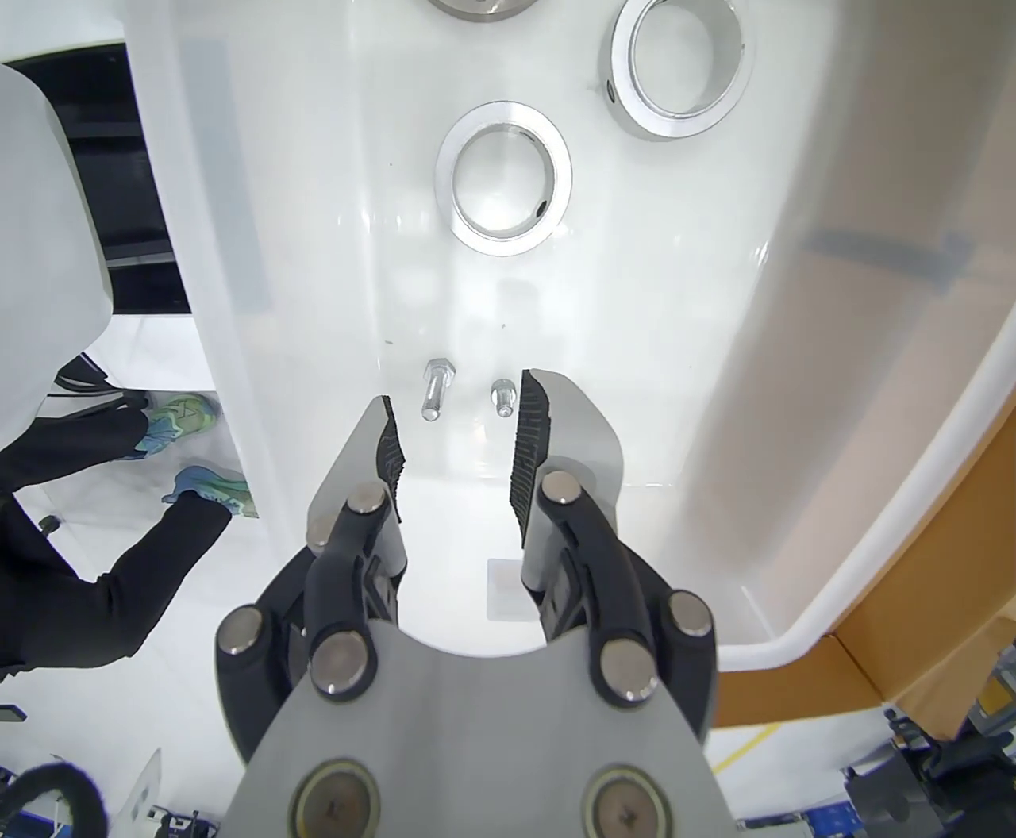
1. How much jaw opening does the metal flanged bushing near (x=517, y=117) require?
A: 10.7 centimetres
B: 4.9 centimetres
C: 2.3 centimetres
B: 4.9 centimetres
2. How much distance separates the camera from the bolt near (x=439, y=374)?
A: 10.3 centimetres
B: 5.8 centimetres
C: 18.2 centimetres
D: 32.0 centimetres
C: 18.2 centimetres
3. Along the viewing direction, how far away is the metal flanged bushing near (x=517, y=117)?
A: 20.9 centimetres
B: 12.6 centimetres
B: 12.6 centimetres
